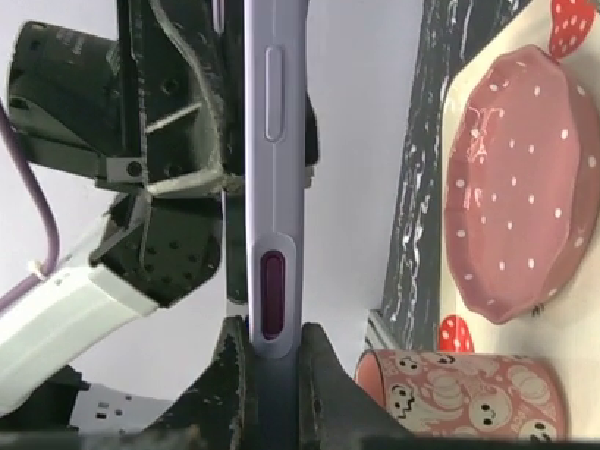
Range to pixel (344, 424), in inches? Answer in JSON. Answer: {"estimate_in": 3.1}
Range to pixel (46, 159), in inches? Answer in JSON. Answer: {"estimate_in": 11.8}
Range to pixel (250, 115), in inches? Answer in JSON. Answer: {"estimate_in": 4.5}
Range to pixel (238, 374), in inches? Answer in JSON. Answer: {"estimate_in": 4.0}
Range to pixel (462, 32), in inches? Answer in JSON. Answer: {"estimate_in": 23.0}
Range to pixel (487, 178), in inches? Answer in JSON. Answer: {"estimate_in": 18.5}
